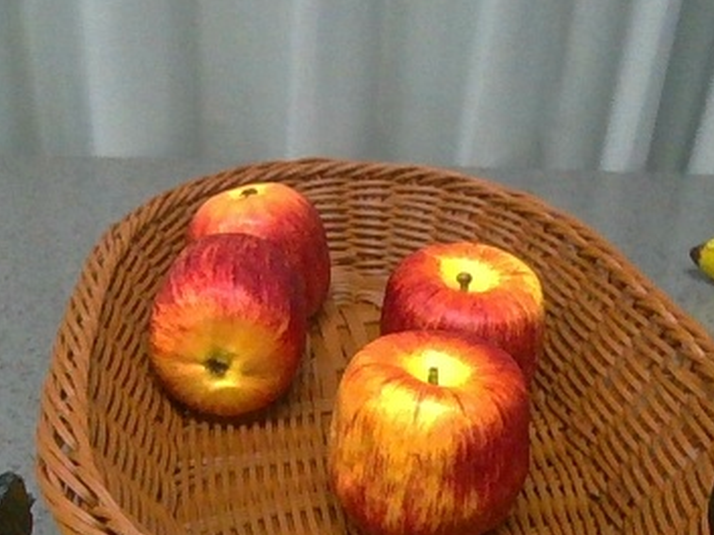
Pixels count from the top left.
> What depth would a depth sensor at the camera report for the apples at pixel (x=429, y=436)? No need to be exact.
Roughly 243 mm.
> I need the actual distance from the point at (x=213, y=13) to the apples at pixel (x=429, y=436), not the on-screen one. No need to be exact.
About 496 mm apart.
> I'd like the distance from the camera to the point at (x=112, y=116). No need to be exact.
Somewhere near 648 mm.
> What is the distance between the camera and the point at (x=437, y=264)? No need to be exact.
Close to 341 mm.
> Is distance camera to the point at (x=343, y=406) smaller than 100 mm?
No.
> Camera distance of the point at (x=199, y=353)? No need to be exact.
Around 310 mm.
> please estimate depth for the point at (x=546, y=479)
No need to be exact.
Approximately 315 mm.
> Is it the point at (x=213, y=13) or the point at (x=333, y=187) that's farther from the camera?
I'd go with the point at (x=213, y=13).
